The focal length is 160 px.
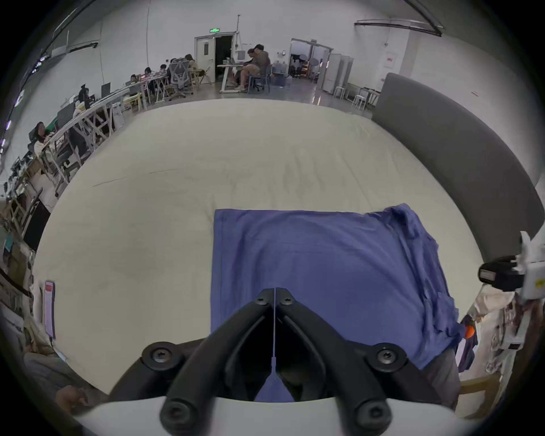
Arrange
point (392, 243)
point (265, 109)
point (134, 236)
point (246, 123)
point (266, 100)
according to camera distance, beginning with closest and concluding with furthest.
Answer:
point (134, 236)
point (392, 243)
point (246, 123)
point (265, 109)
point (266, 100)

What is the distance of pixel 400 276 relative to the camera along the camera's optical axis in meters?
0.258

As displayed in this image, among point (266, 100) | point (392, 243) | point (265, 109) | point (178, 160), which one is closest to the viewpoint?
point (392, 243)

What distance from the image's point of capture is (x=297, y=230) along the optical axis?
0.308m

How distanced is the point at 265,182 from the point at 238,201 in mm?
88

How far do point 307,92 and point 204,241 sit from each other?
6084mm

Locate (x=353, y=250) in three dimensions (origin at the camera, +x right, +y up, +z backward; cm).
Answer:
(16.0, -6.3, -29.0)

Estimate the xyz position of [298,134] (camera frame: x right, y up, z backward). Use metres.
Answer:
(0.103, 0.336, -0.587)

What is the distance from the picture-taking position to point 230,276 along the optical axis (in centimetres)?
24.2

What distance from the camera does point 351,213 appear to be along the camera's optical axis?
350 millimetres

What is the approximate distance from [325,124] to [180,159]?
711 mm

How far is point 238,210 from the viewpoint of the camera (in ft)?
1.057

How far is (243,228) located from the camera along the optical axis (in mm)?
300

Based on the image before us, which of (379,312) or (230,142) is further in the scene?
(230,142)

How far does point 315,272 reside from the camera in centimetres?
25.9

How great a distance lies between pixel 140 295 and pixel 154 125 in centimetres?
83.3

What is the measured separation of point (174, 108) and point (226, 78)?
132.71 inches

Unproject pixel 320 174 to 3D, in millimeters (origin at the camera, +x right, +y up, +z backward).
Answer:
(136, 124, -431)

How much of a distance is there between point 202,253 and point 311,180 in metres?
0.310

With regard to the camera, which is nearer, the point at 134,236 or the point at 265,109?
the point at 134,236

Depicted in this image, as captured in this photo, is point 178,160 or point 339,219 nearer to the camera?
point 339,219

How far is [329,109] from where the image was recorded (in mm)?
1005

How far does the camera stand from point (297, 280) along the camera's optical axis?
248 millimetres
